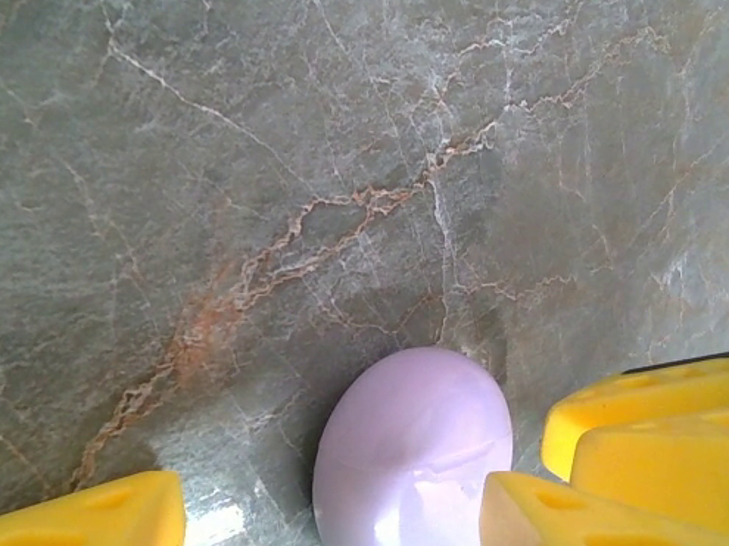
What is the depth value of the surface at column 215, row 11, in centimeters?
Approximately 8.9 cm
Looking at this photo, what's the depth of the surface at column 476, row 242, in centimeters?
Approximately 14.3 cm
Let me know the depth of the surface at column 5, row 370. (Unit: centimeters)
Approximately 7.3 cm
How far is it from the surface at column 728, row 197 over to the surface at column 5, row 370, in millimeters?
Approximately 296 mm
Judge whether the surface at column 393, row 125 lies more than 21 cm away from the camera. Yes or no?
No
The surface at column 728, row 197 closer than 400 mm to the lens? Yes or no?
Yes
